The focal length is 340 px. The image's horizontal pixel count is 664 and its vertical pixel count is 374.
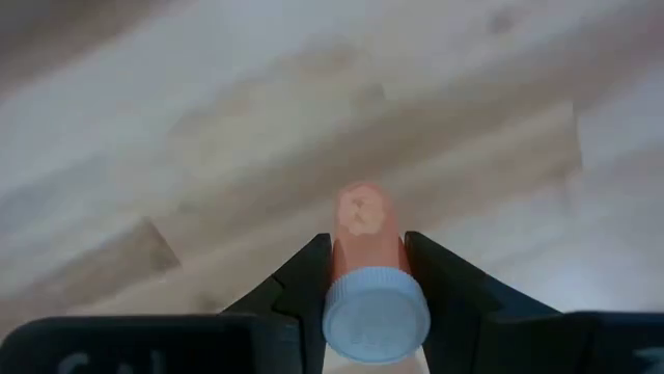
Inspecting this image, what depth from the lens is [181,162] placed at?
0.641 ft

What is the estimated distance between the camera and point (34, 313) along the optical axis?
0.231 m

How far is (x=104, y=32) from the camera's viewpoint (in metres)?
0.169

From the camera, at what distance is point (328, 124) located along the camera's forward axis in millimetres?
190

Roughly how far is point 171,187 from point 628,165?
0.918 ft

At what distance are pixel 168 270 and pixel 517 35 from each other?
0.825 ft

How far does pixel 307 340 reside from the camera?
0.065 metres

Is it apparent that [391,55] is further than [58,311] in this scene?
No

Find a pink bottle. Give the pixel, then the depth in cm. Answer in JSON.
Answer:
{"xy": [369, 275], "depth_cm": 7.7}

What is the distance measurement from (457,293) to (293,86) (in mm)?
146

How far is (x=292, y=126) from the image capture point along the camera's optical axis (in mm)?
190

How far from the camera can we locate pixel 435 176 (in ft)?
0.670

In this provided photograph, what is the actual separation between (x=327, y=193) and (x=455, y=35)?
0.112 m

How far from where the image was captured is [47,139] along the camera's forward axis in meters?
0.188

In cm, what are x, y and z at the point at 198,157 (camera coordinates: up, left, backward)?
(1.9, 7.9, -19.5)

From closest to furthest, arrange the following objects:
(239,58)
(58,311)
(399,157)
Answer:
(239,58) → (399,157) → (58,311)

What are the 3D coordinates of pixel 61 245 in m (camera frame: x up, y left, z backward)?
(-0.035, 0.175, -0.213)

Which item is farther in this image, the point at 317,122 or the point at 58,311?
the point at 58,311
